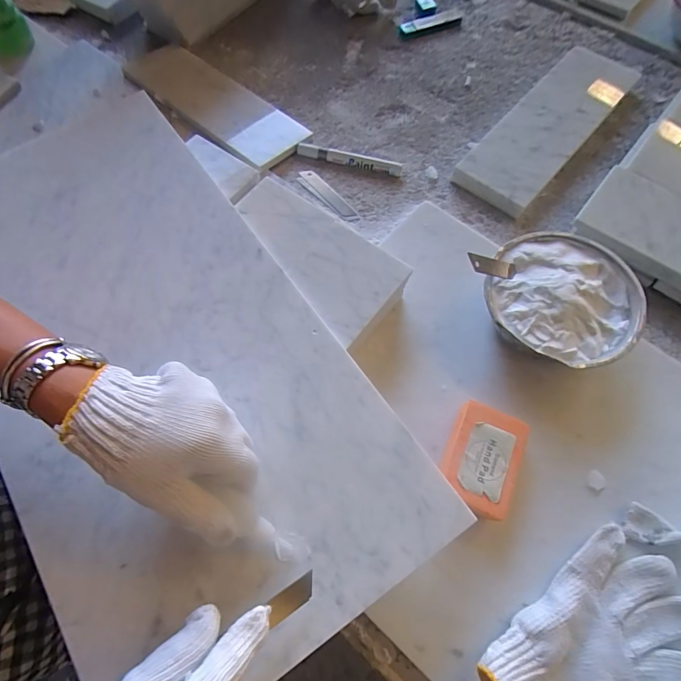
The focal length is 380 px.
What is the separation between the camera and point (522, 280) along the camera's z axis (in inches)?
15.40

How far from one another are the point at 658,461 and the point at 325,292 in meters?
0.35

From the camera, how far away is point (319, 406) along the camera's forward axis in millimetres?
323

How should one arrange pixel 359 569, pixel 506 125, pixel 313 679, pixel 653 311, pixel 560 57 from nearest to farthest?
pixel 359 569
pixel 653 311
pixel 506 125
pixel 560 57
pixel 313 679

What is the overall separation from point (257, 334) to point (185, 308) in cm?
7.6

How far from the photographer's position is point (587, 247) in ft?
1.35

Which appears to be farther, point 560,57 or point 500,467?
point 560,57

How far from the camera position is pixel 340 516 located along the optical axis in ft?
0.94

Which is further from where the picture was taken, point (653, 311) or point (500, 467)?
point (653, 311)

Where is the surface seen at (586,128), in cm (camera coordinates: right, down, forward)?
(30.1, -25.7, 51.9)

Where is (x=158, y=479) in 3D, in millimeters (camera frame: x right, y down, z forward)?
(-117, 90, 223)

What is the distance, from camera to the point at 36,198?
40.5cm

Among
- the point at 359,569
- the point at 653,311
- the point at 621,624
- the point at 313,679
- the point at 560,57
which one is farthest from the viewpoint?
the point at 313,679

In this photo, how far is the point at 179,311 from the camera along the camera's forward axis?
356 mm

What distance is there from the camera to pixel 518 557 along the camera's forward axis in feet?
1.08

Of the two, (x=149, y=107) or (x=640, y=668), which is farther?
(x=149, y=107)

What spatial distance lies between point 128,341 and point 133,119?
1.009 ft

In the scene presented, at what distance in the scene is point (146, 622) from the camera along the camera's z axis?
0.808ft

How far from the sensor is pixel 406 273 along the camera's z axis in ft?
1.29

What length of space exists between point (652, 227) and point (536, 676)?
0.45 metres

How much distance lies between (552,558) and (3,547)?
1.601 ft

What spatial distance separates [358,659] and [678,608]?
2.854 feet

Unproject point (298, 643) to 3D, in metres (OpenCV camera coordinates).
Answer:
(-0.030, 0.212, 0.239)
